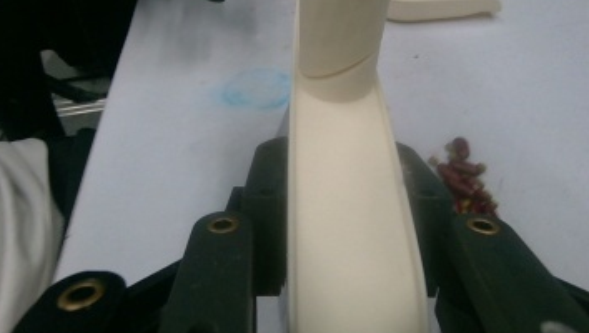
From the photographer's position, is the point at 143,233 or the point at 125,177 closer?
the point at 143,233

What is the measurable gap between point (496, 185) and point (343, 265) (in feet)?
0.472

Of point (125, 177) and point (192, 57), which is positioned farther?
point (192, 57)

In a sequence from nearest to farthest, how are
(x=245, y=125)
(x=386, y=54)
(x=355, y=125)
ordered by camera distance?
(x=355, y=125), (x=245, y=125), (x=386, y=54)

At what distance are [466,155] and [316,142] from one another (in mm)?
133

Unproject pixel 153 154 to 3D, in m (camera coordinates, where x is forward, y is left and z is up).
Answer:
(0.212, 0.082, 0.007)

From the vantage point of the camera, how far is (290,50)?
0.896 feet

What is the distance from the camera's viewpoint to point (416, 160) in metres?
0.093

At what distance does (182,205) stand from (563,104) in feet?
0.758

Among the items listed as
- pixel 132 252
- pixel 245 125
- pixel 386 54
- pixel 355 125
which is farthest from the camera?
pixel 386 54

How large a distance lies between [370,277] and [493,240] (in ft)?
0.078

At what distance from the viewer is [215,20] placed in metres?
0.312

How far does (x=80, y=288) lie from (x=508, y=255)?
0.241ft

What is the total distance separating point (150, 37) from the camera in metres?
0.301

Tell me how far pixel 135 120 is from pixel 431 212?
0.207m

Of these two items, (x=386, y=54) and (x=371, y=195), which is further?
(x=386, y=54)

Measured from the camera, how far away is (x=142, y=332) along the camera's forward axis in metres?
0.063

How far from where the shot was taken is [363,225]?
0.248 feet

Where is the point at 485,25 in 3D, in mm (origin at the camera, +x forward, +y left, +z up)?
(279, -151, 111)

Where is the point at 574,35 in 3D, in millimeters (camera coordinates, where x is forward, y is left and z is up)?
(263, -211, 98)

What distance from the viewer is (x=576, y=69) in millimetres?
237

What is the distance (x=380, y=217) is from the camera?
0.077 meters

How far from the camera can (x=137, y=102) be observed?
245 mm
